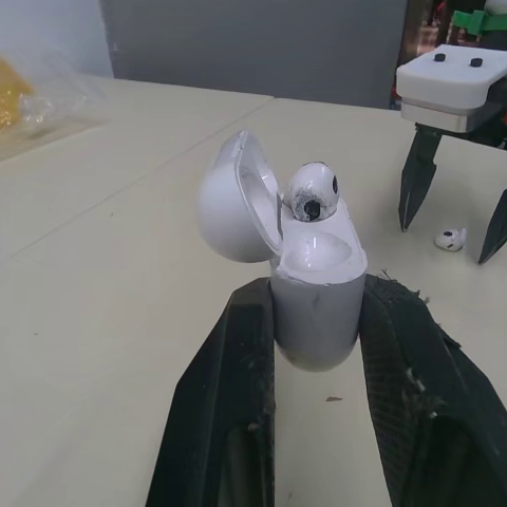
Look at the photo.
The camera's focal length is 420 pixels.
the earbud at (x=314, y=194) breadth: 1.1 centimetres.
